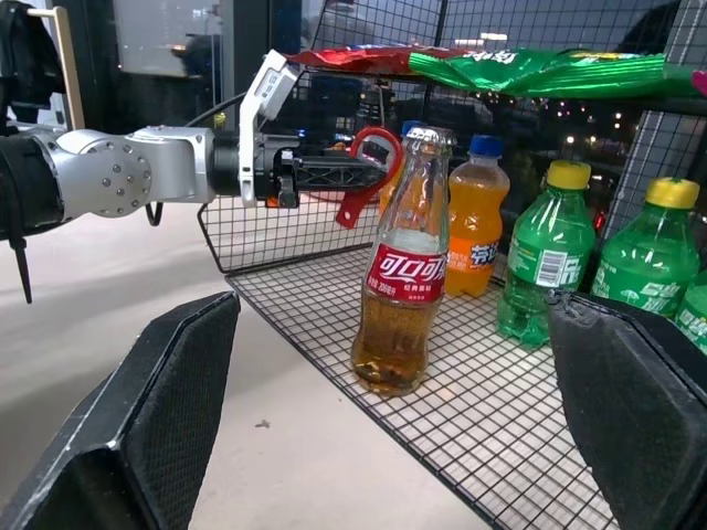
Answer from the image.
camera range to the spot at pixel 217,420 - 85 mm
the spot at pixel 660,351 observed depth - 68 mm
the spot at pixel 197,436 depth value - 74 mm
